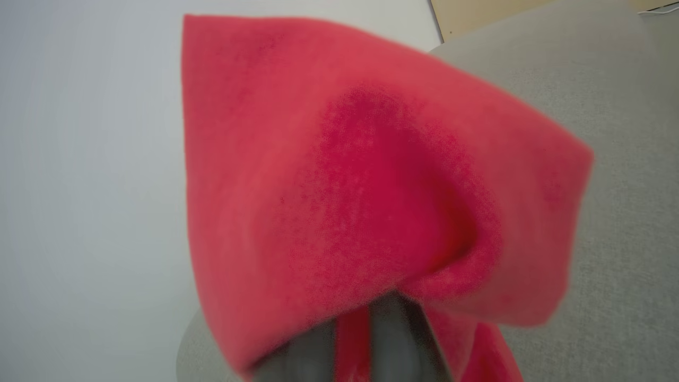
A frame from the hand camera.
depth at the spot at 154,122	509 mm
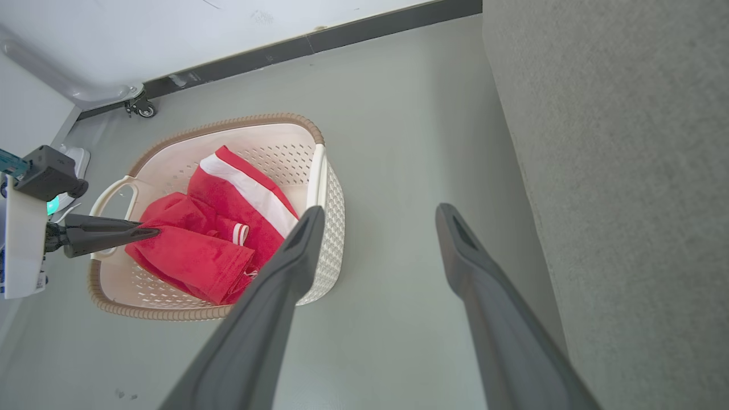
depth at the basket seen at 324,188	279 mm
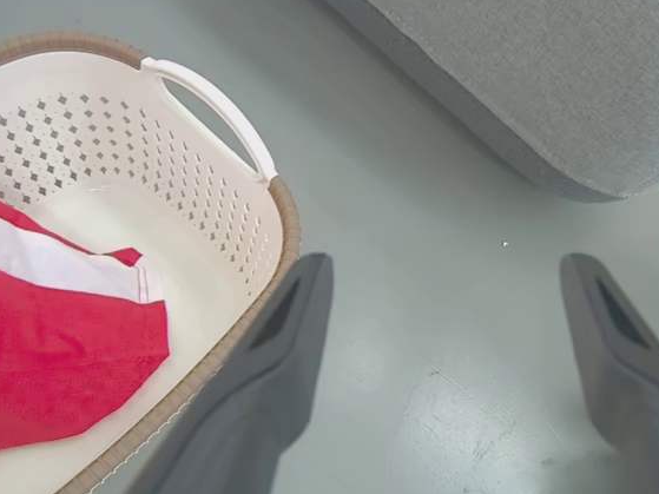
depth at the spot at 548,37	389 mm
